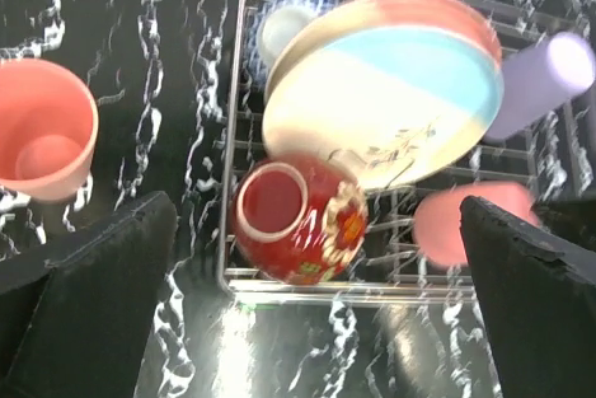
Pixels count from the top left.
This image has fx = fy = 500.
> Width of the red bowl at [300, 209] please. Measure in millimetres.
107 mm
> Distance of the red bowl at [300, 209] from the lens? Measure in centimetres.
36.7 cm
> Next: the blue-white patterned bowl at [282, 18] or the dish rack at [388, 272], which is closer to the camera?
the blue-white patterned bowl
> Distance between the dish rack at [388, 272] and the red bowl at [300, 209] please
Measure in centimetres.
19.2 cm
